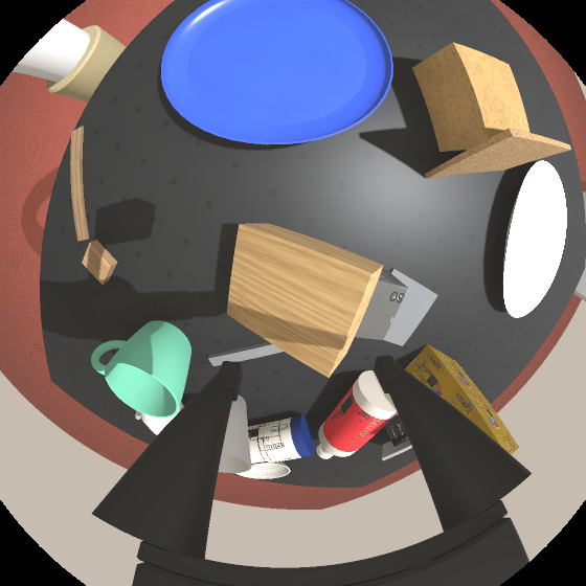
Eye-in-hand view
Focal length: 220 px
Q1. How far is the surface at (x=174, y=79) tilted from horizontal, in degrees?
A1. 32°.

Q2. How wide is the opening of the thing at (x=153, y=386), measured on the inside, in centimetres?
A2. 7 cm.

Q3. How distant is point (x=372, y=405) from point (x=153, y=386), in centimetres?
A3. 24 cm.

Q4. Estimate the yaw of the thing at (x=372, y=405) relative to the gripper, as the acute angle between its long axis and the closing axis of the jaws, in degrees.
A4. 71°.

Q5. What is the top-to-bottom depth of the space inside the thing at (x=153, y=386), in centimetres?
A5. 7 cm.

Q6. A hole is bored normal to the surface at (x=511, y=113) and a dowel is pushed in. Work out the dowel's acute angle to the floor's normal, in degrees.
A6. 0°.

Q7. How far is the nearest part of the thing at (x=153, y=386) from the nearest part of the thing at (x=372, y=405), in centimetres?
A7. 18 cm.

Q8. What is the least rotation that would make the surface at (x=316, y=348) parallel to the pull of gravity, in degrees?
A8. 52°.

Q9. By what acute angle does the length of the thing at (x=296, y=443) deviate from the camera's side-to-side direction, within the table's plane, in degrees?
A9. 20°.

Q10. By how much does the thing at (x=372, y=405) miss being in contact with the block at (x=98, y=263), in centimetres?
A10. 29 cm.

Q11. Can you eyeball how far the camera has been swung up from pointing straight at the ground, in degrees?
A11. 26°.

